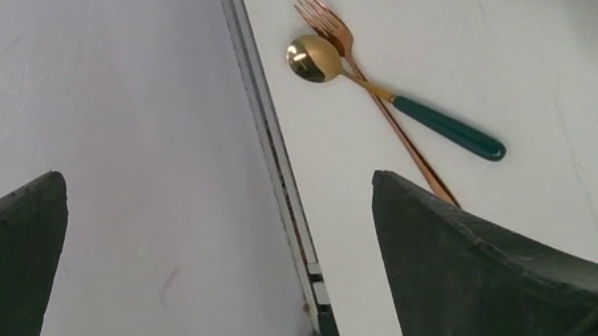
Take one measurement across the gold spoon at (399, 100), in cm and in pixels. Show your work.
Physical size ≈ 18.1 cm
Edges: (290, 46), (504, 153)
Apparent size = sqrt((504 - 290)^2 + (153 - 46)^2) = 239 px
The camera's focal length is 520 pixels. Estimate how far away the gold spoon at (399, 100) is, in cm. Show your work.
Distance from the camera = focal length * physical size / apparent size = 520 * 18.1 / 239 = 39.4 cm
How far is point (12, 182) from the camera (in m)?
0.37
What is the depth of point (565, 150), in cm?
33.0
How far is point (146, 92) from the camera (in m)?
0.48
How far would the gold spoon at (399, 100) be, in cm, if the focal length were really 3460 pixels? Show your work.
Distance from the camera = focal length * physical size / apparent size = 3460 * 18.1 / 239 = 262.0 cm
